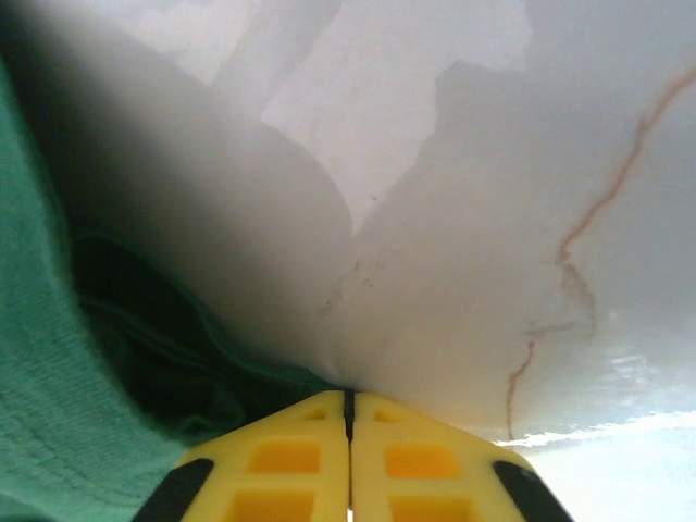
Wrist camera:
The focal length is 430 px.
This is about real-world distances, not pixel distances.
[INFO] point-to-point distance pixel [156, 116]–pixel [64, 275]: 3cm
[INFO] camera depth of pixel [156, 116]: 7cm
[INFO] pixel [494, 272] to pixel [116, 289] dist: 7cm
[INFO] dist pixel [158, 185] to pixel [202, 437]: 5cm
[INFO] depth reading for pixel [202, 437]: 8cm
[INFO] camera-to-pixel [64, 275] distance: 6cm
